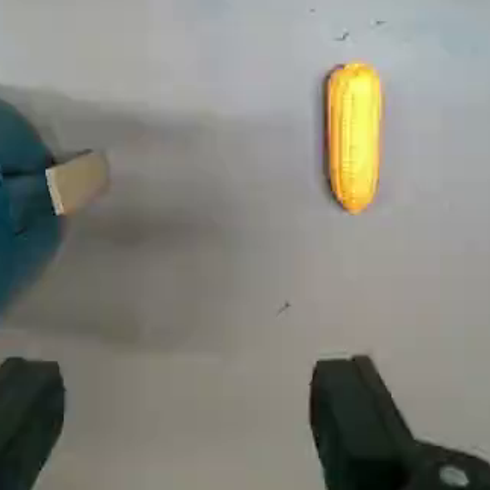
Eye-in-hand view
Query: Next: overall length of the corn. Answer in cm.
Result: 13.4 cm
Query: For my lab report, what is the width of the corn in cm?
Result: 4.6 cm
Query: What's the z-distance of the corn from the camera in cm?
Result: 50.5 cm
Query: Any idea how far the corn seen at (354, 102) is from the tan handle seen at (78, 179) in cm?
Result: 24.1 cm
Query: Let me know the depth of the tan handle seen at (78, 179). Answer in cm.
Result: 47.5 cm
